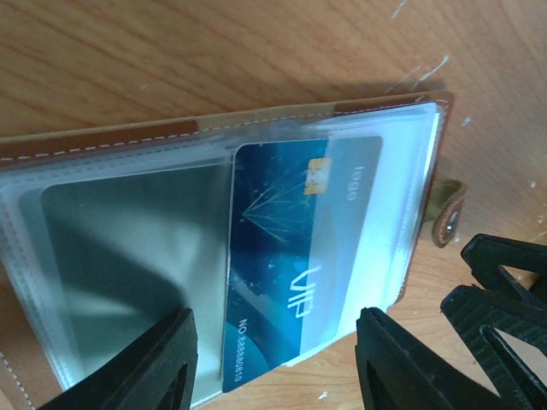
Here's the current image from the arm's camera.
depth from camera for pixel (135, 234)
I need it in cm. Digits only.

7.7

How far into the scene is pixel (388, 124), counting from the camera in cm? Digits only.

10.6

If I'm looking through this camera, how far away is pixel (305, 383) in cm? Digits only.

16.7

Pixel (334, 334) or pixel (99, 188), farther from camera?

pixel (334, 334)

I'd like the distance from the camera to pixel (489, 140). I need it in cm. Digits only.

16.3

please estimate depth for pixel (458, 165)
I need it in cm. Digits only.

15.8

